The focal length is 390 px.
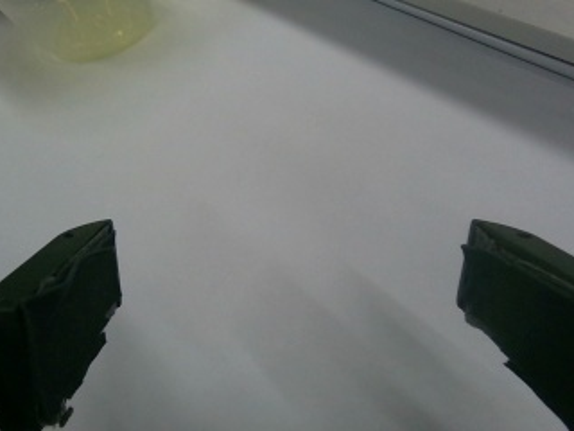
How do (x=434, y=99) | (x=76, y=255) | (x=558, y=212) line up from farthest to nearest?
(x=434, y=99)
(x=558, y=212)
(x=76, y=255)

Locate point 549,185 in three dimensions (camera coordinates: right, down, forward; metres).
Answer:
(0.098, -0.011, 0.154)

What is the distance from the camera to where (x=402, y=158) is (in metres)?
0.165

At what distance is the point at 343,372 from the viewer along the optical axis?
0.125 m

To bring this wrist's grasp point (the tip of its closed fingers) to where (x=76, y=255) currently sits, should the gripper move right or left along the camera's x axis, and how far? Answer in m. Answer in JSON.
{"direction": "left", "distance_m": 0.039}

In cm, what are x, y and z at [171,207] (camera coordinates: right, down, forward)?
(-4.9, -0.3, 16.0)

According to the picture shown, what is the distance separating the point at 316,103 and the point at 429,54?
62 mm

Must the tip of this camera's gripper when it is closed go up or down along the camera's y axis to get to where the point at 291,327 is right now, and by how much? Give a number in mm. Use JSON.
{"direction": "down", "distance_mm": 31}

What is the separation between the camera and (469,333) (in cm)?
12.8

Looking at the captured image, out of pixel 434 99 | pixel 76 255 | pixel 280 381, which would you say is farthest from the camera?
pixel 434 99

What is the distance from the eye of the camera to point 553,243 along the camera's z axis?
14.2cm

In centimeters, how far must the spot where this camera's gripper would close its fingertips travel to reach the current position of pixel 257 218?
4.4

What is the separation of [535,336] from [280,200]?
3.95 inches

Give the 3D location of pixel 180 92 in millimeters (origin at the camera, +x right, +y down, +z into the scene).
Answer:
(-55, -63, 195)

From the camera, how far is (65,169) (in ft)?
0.573

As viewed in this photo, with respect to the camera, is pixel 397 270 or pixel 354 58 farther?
pixel 354 58

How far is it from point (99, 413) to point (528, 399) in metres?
0.131

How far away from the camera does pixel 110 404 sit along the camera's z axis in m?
0.123

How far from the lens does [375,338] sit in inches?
5.09

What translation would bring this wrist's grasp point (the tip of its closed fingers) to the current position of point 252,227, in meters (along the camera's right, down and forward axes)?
(-0.013, -0.002, 0.041)

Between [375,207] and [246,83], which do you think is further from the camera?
[246,83]

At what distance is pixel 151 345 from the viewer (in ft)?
0.433

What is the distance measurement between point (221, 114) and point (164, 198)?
2.02 inches

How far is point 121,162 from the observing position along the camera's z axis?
0.175 meters

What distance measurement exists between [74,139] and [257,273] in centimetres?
11.8

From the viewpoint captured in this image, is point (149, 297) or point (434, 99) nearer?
point (149, 297)

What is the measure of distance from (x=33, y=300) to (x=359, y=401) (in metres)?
0.098
